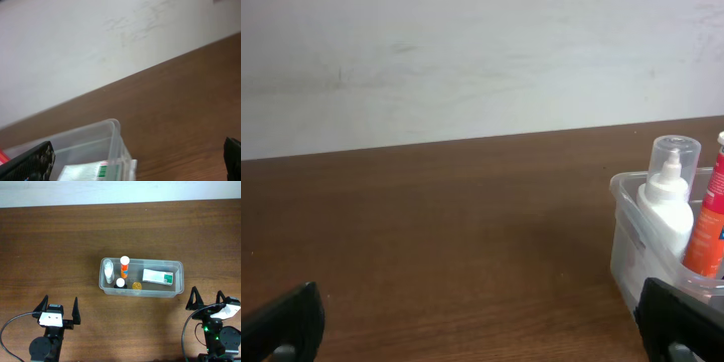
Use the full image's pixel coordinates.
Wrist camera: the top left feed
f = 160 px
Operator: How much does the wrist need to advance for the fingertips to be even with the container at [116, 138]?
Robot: 4.0 inches
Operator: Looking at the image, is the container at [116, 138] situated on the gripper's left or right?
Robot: Left
